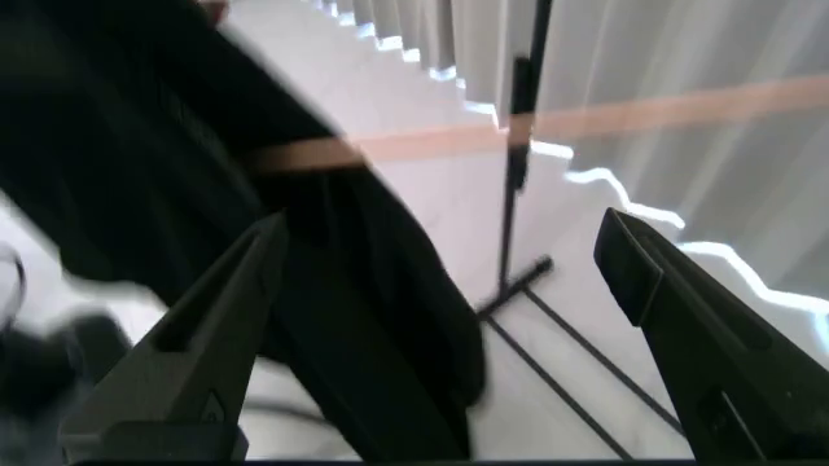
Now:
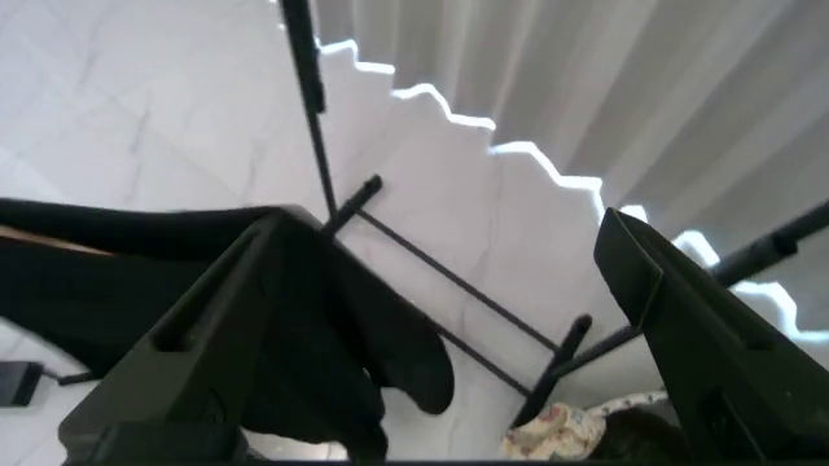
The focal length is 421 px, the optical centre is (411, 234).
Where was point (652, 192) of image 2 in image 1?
out of view
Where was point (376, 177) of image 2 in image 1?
[547, 259]
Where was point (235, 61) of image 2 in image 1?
[419, 135]
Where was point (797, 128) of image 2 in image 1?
out of view
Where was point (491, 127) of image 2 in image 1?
[677, 223]
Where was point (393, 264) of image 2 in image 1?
[556, 355]
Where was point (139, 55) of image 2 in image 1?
[341, 124]
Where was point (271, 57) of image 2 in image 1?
[452, 133]
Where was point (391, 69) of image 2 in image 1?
[570, 153]
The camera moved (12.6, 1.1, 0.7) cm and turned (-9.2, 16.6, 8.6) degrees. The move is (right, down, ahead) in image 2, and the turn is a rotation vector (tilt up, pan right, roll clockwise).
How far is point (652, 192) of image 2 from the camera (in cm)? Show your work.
In image 1: out of view, so can't triangulate
Depth ≈ 125.8 cm
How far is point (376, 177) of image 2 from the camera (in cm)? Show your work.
In image 1: (547, 259)
Lens distortion: small
With the camera's turn undone = (547, 259) rotated by (9.2, -16.6, -8.6) degrees = (418, 181)
Shift in x = 418 - 376 = 42 px
Pixels from centre = 418 - 411 = 7 px
Depth = (focal length · move right - pixels from centre · move ahead) / shift = (421 · 12.6 - 7 · 0.7) / 42 = (5304.6 - 4.9) / 42 = 5299.7 / 42 = 126.2 cm
